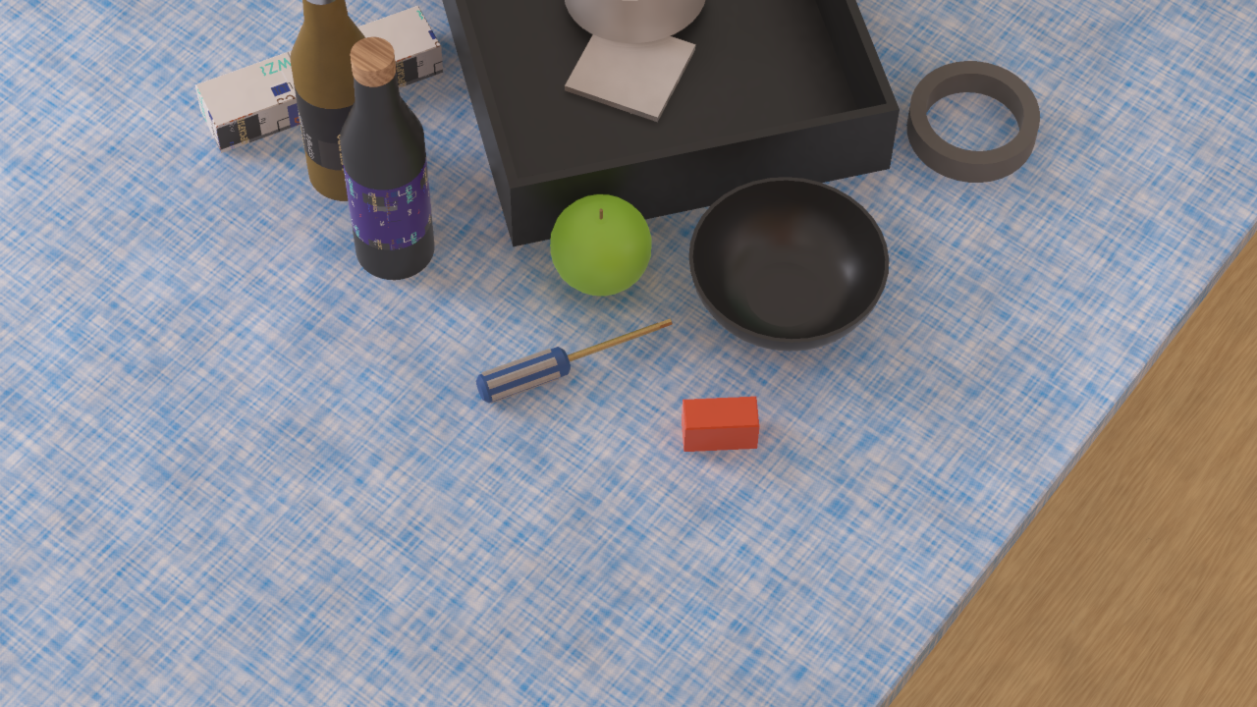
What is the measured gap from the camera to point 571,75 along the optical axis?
6.533ft

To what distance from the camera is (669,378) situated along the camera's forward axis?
1853 millimetres

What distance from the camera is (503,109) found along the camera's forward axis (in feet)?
6.50

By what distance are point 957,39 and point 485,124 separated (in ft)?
1.30

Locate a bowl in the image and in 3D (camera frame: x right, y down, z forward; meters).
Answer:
[789,263], at (0.121, -0.068, 1.904)

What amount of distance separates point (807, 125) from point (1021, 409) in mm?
265

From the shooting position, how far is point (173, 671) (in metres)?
1.72

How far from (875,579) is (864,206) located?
0.32 metres

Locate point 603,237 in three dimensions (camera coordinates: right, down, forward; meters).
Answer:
(-0.018, -0.085, 1.837)

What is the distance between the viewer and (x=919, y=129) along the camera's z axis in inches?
76.68

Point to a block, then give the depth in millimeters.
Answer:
[720,423], 1794 millimeters

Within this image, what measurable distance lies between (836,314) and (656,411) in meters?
0.16

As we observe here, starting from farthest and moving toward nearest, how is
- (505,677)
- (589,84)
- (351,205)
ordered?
1. (589,84)
2. (351,205)
3. (505,677)

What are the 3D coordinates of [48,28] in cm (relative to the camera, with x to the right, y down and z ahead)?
(-46.5, -26.0, 202.2)

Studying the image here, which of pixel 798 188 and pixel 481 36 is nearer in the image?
pixel 798 188

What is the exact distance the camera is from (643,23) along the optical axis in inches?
78.24

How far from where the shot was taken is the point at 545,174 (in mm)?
1858

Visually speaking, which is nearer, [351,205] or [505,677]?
[505,677]

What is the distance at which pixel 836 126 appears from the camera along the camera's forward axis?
189.0 centimetres
